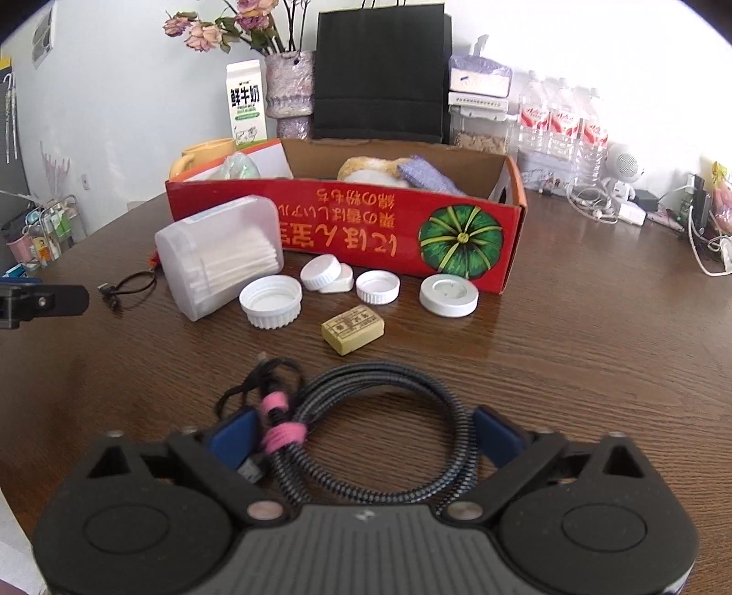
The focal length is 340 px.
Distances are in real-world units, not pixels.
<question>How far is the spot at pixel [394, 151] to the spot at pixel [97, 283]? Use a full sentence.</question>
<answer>The spot at pixel [97, 283] lies at a distance from the spot at pixel [394, 151] of about 385 millimetres.</answer>
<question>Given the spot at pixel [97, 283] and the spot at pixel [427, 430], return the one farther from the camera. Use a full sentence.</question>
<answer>Comparing how far the spot at pixel [97, 283] and the spot at pixel [427, 430] are from the camera, the farther is the spot at pixel [97, 283].</answer>
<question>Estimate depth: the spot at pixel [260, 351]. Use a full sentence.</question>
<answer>The distance from the camera to the spot at pixel [260, 351] comes out to 194 millimetres.</answer>
